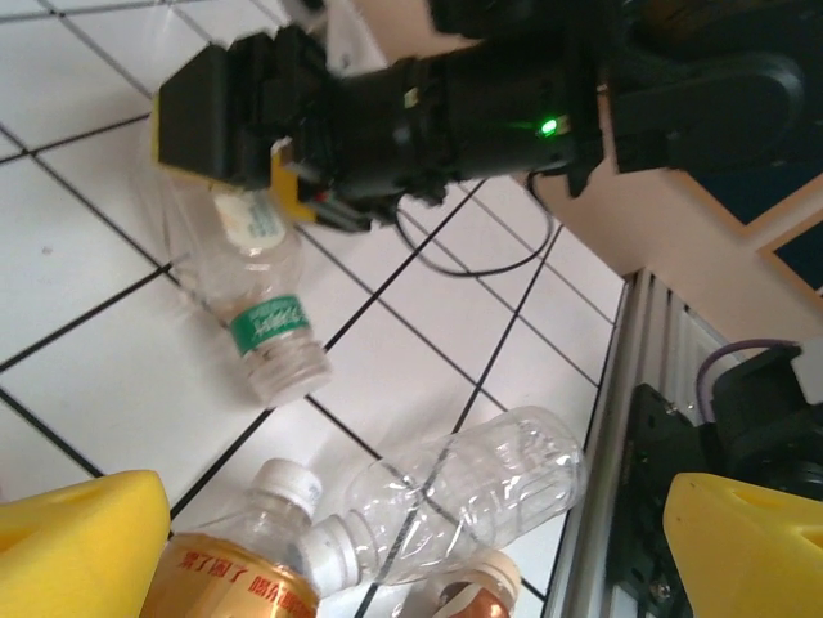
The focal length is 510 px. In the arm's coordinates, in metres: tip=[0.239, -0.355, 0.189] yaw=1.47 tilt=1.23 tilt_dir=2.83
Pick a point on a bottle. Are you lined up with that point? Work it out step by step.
Bottle: at (229, 567)
Going straight down, the gripper lands at: (242, 604)
Offset right in the image: about -0.006 m
Offset up in the image: about 0.011 m
Image right, in the arm's axes = (cos(yaw), sin(yaw)) = (cos(1.47), sin(1.47)) = (0.101, 0.995)
Image up, in the arm's axes = (-sin(yaw), cos(yaw)) = (-0.995, 0.101)
Move = offset right * image right + offset up * image up = -0.006 * (0.101, 0.995) + 0.011 * (-0.995, 0.101) = (-0.012, -0.005) m
Goal = tip + move = (0.239, -0.355) + (-0.012, -0.005) = (0.227, -0.360) m
Length of the move = sqrt((-0.012)^2 + (-0.005)^2) = 0.013 m
Lined up (within 0.02 m)? 0.013 < 0.02, so yes
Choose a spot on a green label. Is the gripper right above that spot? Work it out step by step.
Green label: at (275, 316)
Going straight down, the gripper lands at: (242, 604)
Offset right in the image: about -0.008 m (as if seen from straight overhead; perspective puts the point's pixel right of the landing spot)
Offset up in the image: about 0.131 m
Image right, in the arm's axes = (cos(yaw), sin(yaw)) = (cos(1.47), sin(1.47)) = (0.101, 0.995)
Image up, in the arm's axes = (-sin(yaw), cos(yaw)) = (-0.995, 0.101)
Move = offset right * image right + offset up * image up = -0.008 * (0.101, 0.995) + 0.131 * (-0.995, 0.101) = (-0.131, 0.005) m
Goal = tip + move = (0.239, -0.355) + (-0.131, 0.005) = (0.108, -0.350) m
Length of the move = sqrt((-0.131)^2 + 0.005^2) = 0.131 m
Lined up (within 0.02 m)? 0.131 >= 0.02, so no
